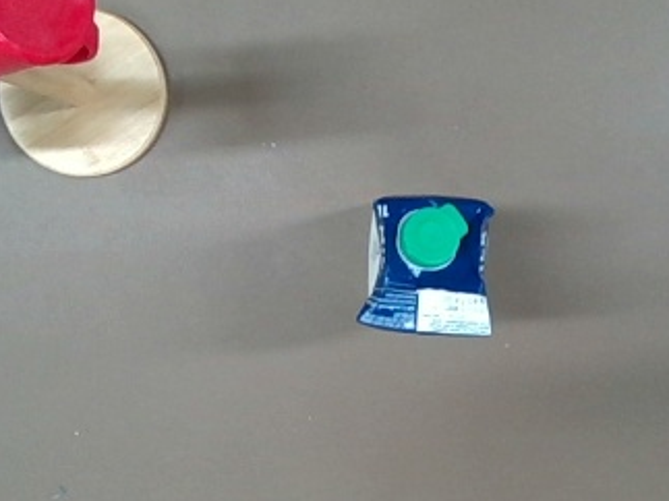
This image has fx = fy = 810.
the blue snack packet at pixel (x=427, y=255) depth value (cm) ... 41
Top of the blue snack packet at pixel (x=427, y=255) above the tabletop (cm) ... 21
